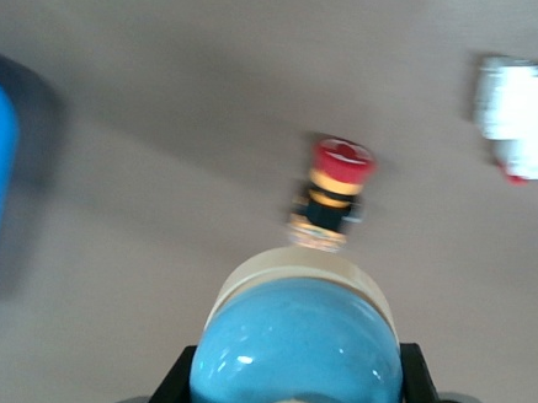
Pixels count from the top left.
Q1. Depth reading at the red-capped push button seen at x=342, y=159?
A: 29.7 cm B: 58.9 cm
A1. A: 29.7 cm

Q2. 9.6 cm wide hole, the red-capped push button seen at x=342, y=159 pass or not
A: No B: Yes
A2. B: Yes

